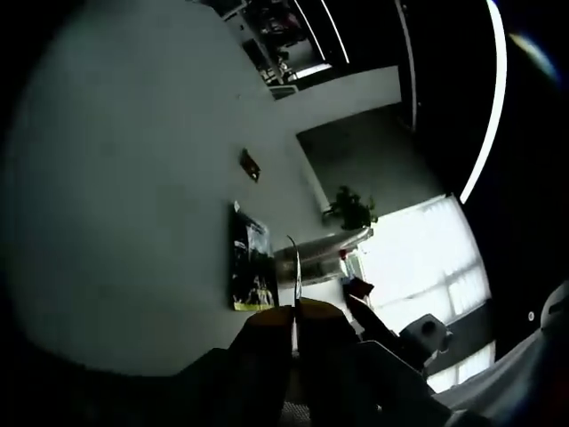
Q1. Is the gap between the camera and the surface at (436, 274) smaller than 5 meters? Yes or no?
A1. yes

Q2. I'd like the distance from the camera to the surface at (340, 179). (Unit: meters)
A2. approx. 2.913 meters

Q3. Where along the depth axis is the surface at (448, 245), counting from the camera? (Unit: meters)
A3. approx. 1.881 meters

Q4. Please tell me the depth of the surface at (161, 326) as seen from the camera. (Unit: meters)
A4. approx. 0.111 meters

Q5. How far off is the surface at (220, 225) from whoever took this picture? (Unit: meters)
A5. approx. 0.240 meters

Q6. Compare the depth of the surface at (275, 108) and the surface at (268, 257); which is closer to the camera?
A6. the surface at (268, 257)

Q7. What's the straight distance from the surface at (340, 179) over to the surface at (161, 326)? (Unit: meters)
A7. approx. 3.028 meters

